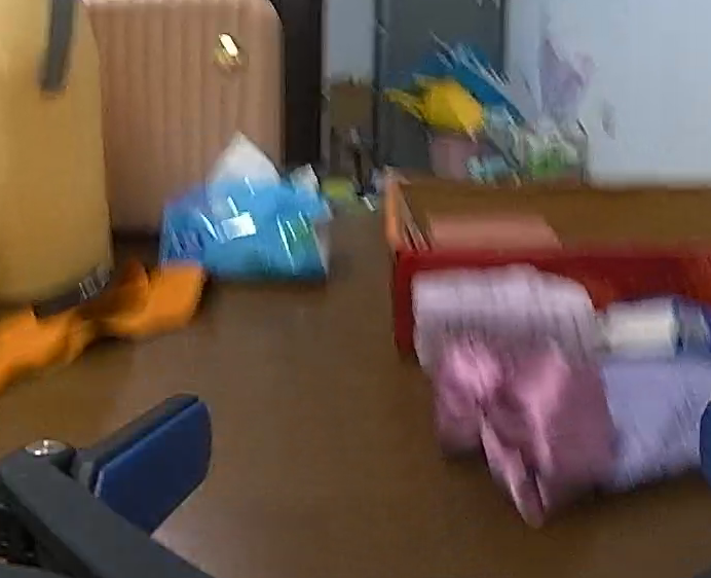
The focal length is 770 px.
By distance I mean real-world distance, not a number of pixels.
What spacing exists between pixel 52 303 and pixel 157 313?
0.278ft

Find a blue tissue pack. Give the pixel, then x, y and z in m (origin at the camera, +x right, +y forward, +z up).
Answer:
(247, 226), at (-0.086, 0.599, 0.048)

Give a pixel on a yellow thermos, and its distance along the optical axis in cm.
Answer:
[19,112], 51.4 cm

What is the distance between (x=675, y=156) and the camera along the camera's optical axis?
1702 millimetres

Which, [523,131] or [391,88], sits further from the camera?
[391,88]

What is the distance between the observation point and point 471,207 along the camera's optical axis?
0.671m

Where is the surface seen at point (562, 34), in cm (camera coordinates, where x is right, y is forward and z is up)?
(70.2, 246.2, 87.1)

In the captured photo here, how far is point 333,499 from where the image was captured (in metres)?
0.333

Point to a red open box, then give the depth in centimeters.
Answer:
[625,271], 45.9 centimeters

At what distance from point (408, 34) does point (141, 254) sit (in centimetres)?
274.0

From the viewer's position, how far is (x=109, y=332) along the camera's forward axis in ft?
1.643

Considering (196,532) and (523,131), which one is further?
(523,131)

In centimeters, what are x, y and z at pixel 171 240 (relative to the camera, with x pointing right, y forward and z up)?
(-14.7, 59.7, 3.7)

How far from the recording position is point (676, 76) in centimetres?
166.2

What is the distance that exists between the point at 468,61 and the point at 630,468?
2.700m

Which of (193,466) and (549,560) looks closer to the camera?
(193,466)

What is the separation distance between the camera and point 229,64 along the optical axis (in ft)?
2.201

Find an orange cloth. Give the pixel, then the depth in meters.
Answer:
[49,337], 0.473 meters

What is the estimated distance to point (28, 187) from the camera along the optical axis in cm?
53.4

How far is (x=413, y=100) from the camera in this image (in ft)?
9.974

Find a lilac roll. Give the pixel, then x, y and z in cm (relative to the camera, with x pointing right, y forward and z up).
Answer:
[678,409], at (15.0, 33.5, -5.9)

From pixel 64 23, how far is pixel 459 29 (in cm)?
291.4
